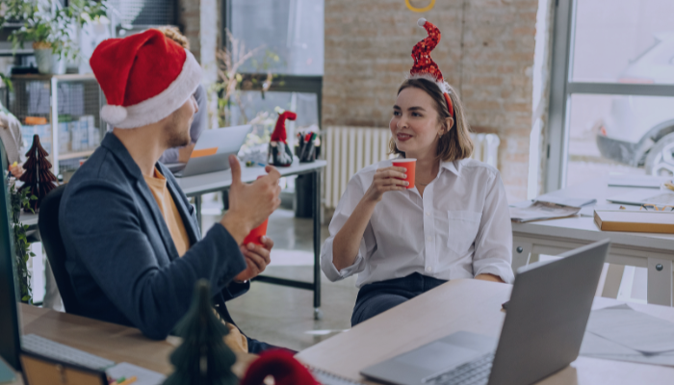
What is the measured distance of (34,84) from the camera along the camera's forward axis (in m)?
4.42

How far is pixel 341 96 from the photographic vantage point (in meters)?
5.13

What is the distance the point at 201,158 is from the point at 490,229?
1494 mm

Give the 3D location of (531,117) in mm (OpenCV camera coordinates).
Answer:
(1330, -509, 4441)

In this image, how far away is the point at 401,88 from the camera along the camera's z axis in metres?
2.15

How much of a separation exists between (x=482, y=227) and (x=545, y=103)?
2896mm

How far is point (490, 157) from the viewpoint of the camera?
452cm

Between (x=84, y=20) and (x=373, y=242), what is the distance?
10.9 feet

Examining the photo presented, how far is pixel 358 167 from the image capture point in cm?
498

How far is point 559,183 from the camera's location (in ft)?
15.3

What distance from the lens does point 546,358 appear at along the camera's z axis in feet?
3.67

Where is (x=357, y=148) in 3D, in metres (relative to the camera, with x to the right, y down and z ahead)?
(0.16, -0.33, 4.94)

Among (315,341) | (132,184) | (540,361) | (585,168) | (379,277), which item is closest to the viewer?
(540,361)

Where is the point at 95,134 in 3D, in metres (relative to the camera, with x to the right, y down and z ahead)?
(-1.78, -0.43, 4.81)

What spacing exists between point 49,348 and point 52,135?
11.8 feet

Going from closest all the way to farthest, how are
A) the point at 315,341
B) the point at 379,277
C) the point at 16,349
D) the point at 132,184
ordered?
the point at 16,349 < the point at 132,184 < the point at 379,277 < the point at 315,341

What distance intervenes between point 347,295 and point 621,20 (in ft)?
8.51

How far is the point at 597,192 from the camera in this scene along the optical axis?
2926 mm

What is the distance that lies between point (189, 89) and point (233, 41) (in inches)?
176

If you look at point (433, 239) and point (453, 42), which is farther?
point (453, 42)

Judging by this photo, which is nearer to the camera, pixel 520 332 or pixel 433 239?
pixel 520 332

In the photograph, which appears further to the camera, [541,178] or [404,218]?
[541,178]

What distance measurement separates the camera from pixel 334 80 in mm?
5129
